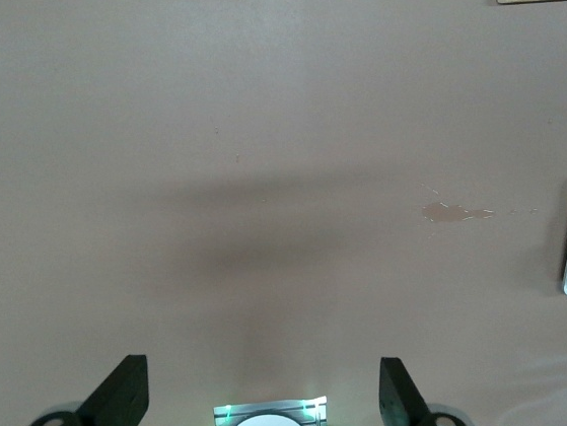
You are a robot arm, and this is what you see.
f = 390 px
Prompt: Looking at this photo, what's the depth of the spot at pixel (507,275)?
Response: I'd say 62.2 centimetres.

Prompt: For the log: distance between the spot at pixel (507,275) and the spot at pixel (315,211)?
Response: Close to 33.4 centimetres.

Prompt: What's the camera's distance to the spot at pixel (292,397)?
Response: 67.5 centimetres, roughly.

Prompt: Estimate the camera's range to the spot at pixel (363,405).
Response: 68.9 centimetres.

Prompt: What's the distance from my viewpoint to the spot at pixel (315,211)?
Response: Approximately 57.3 centimetres.

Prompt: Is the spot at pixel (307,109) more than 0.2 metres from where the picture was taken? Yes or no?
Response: Yes

